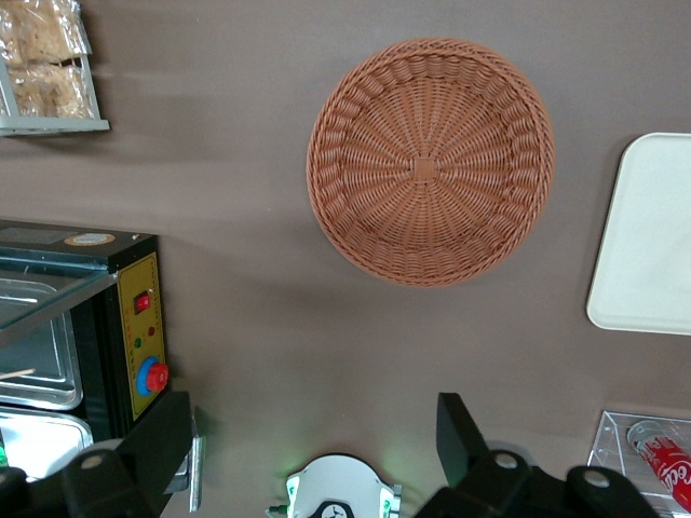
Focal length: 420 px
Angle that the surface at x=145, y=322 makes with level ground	88°
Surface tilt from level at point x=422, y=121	4°
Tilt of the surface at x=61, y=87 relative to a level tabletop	10°
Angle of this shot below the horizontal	71°
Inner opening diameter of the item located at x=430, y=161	27 centimetres
